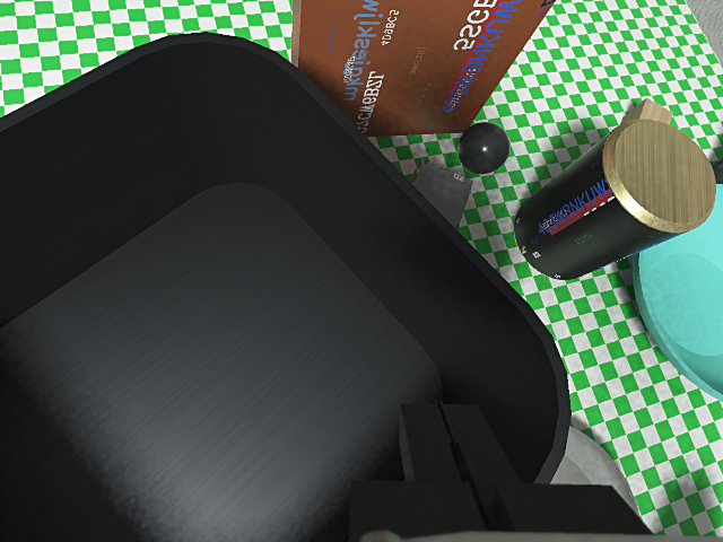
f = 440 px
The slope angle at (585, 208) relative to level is 90°.
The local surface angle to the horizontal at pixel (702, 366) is 32°.
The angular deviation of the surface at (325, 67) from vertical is 0°.
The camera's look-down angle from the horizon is 70°.
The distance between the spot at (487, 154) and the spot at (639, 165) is 10.4 centimetres.
